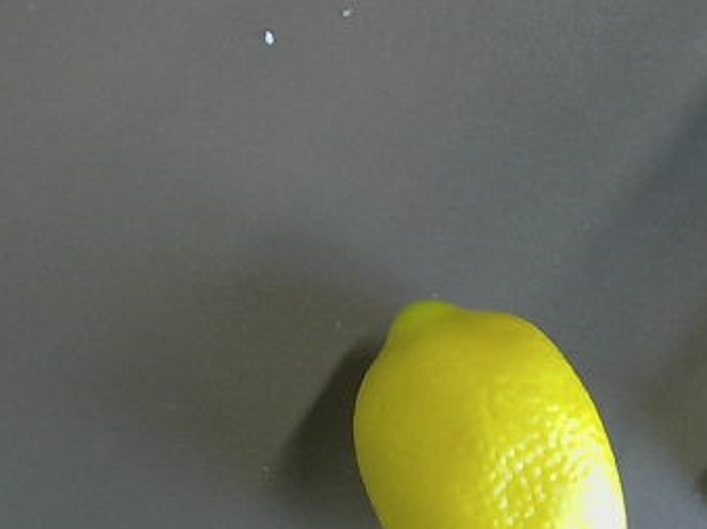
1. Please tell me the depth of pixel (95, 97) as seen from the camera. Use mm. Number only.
274
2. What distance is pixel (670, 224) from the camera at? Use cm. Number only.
28.9
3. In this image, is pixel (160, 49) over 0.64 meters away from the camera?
no
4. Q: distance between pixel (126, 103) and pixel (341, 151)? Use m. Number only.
0.061
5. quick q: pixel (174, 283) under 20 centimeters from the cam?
no
